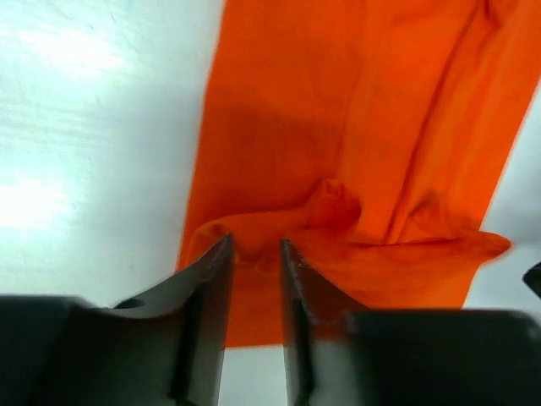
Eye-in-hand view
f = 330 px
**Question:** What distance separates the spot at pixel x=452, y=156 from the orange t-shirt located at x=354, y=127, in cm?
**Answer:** It's about 9.4 cm.

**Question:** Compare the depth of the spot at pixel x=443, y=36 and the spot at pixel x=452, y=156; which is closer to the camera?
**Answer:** The spot at pixel x=443, y=36, by the look of it.

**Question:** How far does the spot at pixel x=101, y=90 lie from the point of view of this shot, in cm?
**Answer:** Close to 16.1 cm.

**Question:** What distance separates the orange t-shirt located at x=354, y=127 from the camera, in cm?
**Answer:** Estimated at 21.6 cm.

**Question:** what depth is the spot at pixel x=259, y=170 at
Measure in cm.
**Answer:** The camera is 19.9 cm from the spot at pixel x=259, y=170.

